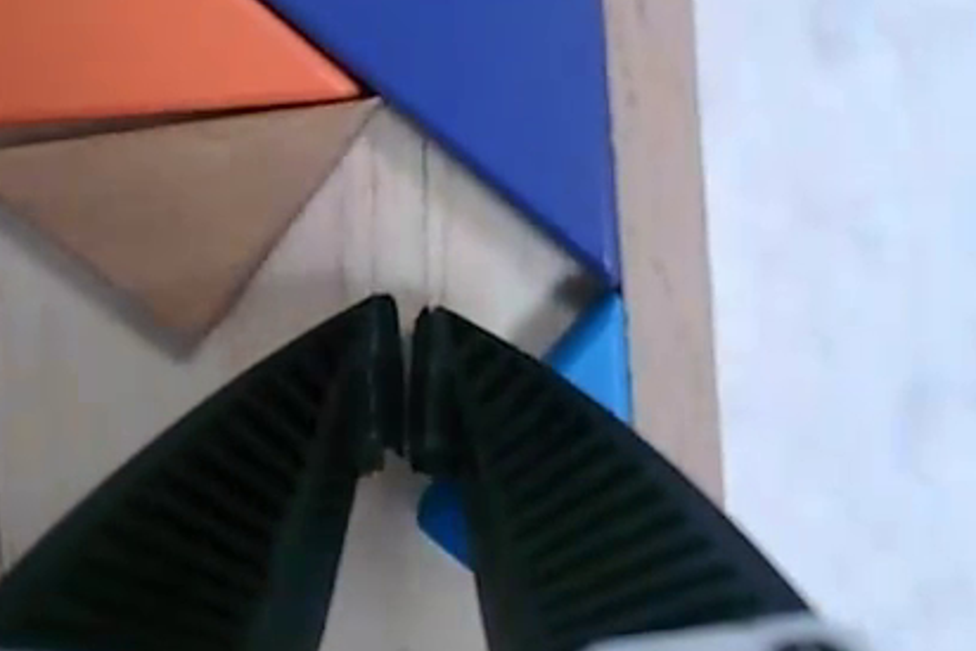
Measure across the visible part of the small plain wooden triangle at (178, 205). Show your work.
Actual size ≈ 2.6 cm
Edge pixels: (167, 125), (197, 336)
Size in pixels = √((197 − 167)² + (336 − 125)²) = 213 px
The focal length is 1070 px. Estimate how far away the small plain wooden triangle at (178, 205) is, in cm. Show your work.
Depth = focal length × actual size / size in pixels = 1070 × 2.6 / 213 = 13.1 cm
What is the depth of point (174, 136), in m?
0.13
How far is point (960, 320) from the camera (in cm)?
13.0
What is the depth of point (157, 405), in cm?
13.7
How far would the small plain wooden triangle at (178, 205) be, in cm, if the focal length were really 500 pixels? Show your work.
Depth = focal length × actual size / size in pixels = 500 × 2.6 / 213 = 6.1 cm
